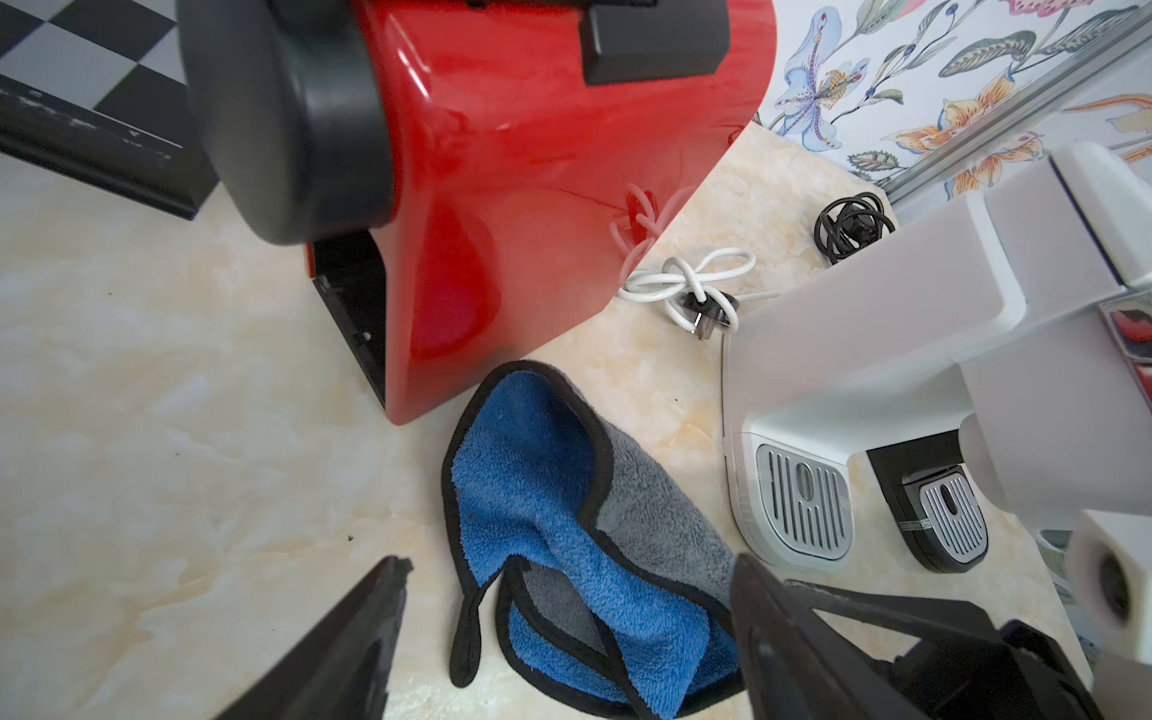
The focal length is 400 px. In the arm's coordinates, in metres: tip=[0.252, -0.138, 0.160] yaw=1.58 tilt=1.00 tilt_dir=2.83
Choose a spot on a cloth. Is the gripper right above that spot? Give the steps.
Cloth: pixel (621, 546)
Going straight down, the gripper lands at: (458, 571)
Offset right in the image ≈ 0.053 m
Offset up in the image ≈ 0.010 m
Image right, in the arm's axes = (cos(yaw), sin(yaw)) = (cos(1.58), sin(1.58)) = (-0.009, 1.000)
Image up, in the arm's axes = (-sin(yaw), cos(yaw)) = (-1.000, -0.009)
Move = offset right * image right + offset up * image up = 0.053 * (-0.009, 1.000) + 0.010 * (-1.000, -0.009) = (-0.010, 0.053) m
Goal = tip + move = (0.252, -0.138) + (-0.010, 0.053) = (0.242, -0.085) m
Length of the move = sqrt((-0.010)^2 + 0.053^2) = 0.054 m
Lined up (within 0.02 m)? 0.054 >= 0.02, so no
